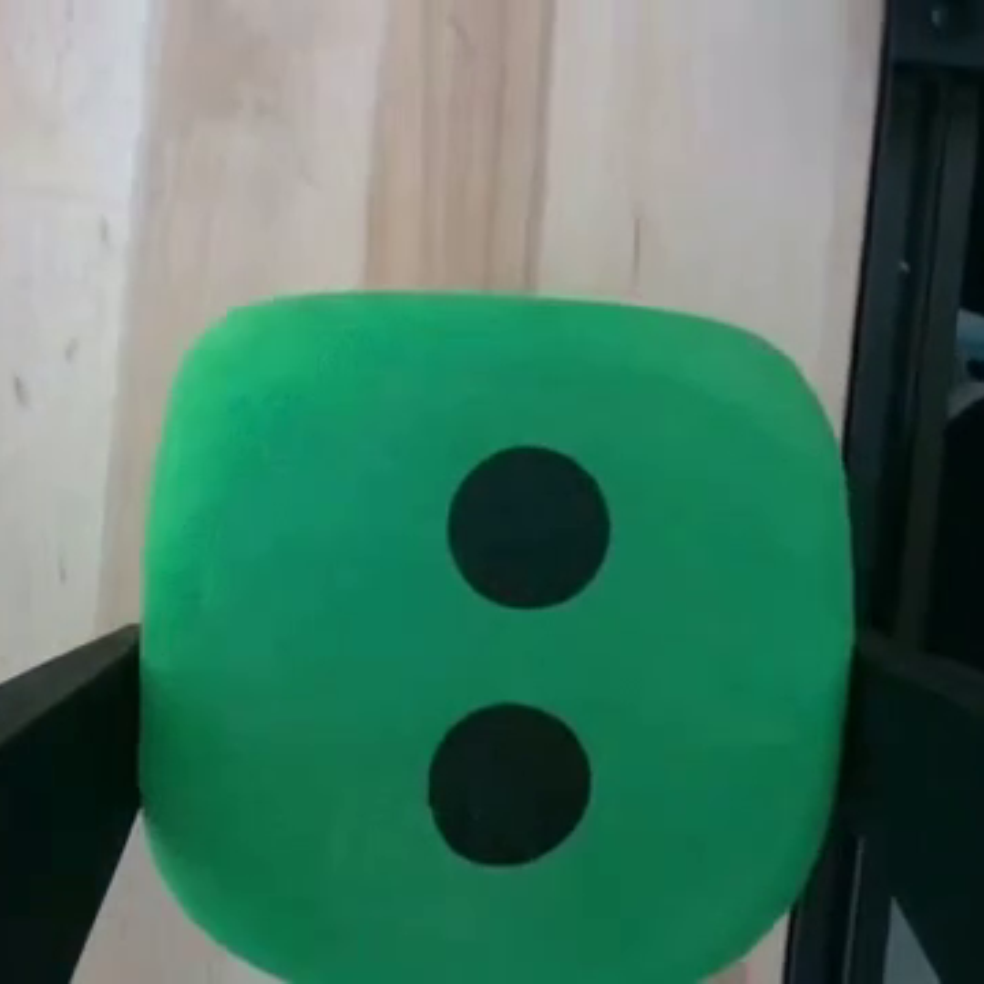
Distance from the fingertips to the bright green soft foam die near x=496, y=638: 2.1 centimeters.
